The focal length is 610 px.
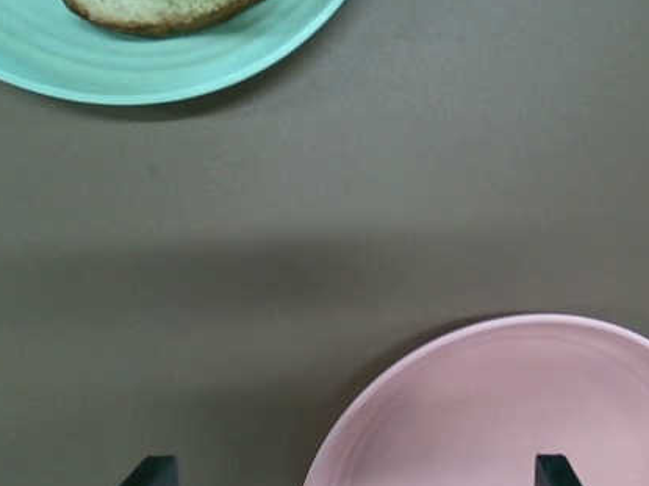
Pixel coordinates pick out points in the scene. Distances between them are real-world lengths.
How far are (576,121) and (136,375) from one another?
0.21 metres

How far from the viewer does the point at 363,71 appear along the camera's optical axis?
0.24 metres

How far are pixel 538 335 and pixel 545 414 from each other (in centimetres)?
4.1

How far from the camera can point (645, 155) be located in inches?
9.66

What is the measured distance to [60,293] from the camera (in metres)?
0.25

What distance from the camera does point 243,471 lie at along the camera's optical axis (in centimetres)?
26.3

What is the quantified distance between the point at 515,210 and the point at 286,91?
0.347 ft

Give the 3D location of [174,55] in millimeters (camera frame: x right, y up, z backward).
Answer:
(-55, 70, -232)

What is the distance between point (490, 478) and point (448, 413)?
38mm

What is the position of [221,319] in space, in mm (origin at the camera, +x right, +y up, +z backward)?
(-41, -31, -254)

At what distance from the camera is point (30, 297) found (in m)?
0.25

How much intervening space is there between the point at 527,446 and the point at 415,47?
17.8 centimetres

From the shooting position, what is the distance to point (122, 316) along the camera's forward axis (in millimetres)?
254

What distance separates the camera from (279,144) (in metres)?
0.24

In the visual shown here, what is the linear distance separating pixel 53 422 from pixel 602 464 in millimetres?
237

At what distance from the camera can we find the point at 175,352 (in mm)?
256

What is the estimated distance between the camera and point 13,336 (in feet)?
0.84

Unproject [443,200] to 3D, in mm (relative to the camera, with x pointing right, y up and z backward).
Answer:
(49, 18, -248)
